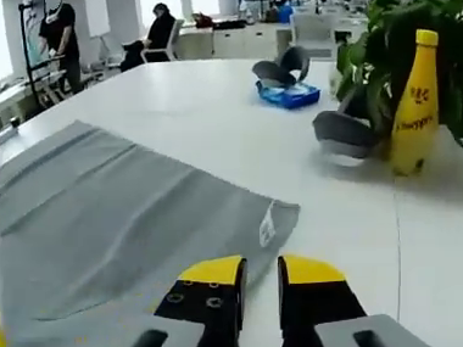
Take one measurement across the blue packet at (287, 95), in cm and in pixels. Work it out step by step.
Actual span ≈ 14.6 cm
Endpoints: (259, 94), (319, 97)
Span in pixels = √((319 - 259)² + (97 - 94)²) = 60 px
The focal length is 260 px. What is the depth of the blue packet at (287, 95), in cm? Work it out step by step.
Distance from the camera = focal length · actual span / span in pixels = 260 · 14.6 / 60 = 63.3 cm
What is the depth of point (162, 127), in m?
0.548
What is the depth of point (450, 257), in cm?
20.3
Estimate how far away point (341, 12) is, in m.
2.803
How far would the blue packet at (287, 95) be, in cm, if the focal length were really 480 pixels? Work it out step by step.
Distance from the camera = focal length · actual span / span in pixels = 480 · 14.6 / 60 = 116.8 cm
